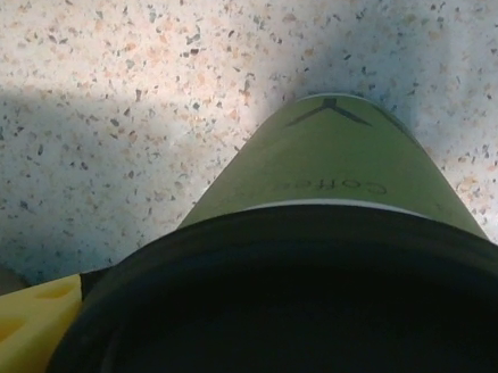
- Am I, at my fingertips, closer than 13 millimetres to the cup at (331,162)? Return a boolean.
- False
